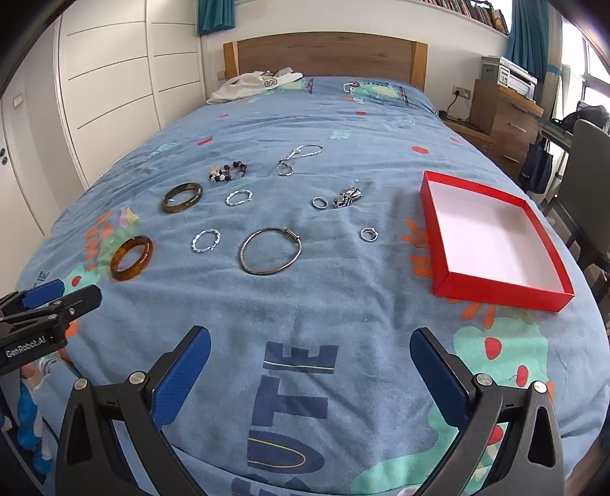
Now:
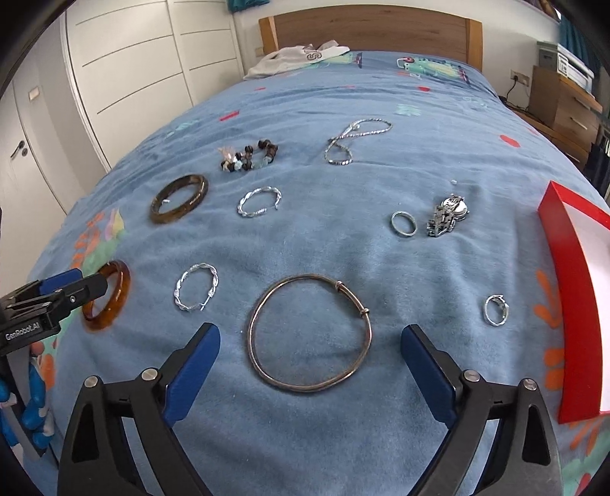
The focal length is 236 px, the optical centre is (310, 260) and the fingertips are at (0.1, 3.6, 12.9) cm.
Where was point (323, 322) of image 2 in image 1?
[278, 245]
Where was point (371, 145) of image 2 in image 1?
[307, 162]
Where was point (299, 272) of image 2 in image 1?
[265, 227]
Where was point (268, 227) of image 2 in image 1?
[246, 209]
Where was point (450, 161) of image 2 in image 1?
[359, 169]
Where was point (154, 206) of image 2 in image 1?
[163, 203]
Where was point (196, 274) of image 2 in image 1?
[205, 234]
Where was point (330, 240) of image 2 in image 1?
[280, 212]
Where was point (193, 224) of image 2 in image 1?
[197, 211]
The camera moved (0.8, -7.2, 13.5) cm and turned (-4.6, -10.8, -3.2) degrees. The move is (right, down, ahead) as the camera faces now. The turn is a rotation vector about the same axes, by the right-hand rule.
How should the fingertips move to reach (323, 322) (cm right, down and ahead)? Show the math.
In image 1: (278, 245)
Lens distortion: small
Without the rotation = (278, 245) rotated by (4.6, 10.8, 3.2) degrees = (324, 225)
Disparity in y = 225 - 322 = -97 px
Pixels from centre = 225 - 260 = -35 px
Depth = (focal length * move down - pixels from centre * move ahead) / disparity = (236 * (-7.2) - (-35) * 13.5) / (-97) = (-1699.2 - (-472.5)) / (-97) = -1226.7 / (-97) = 12.6 cm
Right of the camera: about 0.7 cm
Down from the camera: about 3.5 cm
From the fingertips = (right, down, depth) - fingertips = (0.7, 3.5, 12.6) - (0.1, 3.6, 12.9) = (0.6, -0.1, -0.3) cm
Between the fingers? yes
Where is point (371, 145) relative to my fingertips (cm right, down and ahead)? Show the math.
In image 1: (307, 162)
Lens distortion: too large to triangulate
Estimated depth: about 23.5 cm
Right of the camera: about 6.8 cm
Down from the camera: about -12.8 cm
From the fingertips = (right, down, depth) - fingertips = (6.8, -12.8, 23.5) - (0.1, 3.6, 12.9) = (6.7, -16.4, 10.6) cm
Between the fingers? no
